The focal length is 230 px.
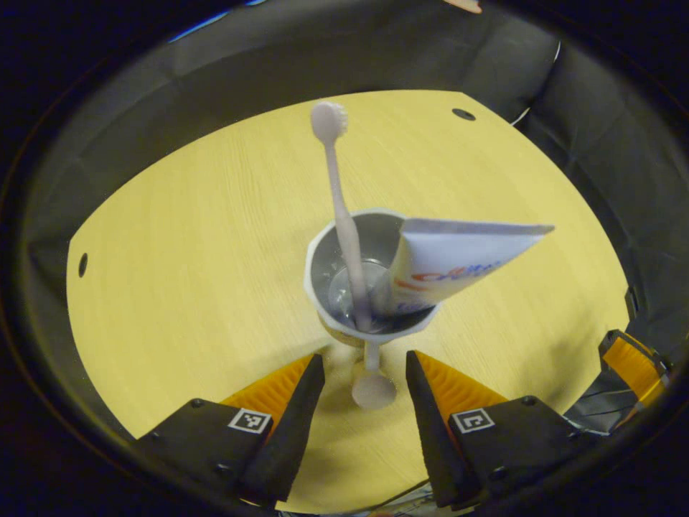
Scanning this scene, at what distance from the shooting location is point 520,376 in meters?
0.226

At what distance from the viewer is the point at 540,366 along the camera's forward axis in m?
0.227

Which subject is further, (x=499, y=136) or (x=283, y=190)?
(x=499, y=136)

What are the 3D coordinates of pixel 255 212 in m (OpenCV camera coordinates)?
(-0.132, -0.078, 0.318)

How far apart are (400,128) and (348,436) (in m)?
0.589

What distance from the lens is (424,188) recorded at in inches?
13.02

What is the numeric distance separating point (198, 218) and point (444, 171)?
427 millimetres

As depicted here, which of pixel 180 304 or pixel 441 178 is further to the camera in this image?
pixel 441 178

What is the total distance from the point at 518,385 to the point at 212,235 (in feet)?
1.764

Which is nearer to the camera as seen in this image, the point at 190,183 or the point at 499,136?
the point at 190,183

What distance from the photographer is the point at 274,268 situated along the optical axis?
29.0 centimetres

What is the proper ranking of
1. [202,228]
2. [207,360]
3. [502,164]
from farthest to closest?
[502,164]
[202,228]
[207,360]

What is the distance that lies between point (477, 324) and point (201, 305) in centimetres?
38.7

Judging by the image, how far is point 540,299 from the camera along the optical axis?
0.269m

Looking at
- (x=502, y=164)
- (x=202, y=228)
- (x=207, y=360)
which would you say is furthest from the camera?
(x=502, y=164)

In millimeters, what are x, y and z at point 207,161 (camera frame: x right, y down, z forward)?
(-270, -213, 354)

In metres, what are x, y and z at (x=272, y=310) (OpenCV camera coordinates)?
(-0.092, 0.074, 0.273)

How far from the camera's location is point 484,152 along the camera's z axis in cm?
38.0

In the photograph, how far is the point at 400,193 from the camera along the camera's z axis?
32.4 cm

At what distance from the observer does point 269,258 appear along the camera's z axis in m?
0.295

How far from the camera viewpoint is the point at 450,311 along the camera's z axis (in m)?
0.268

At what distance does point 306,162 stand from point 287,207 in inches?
3.92

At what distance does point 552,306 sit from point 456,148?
38.7 cm
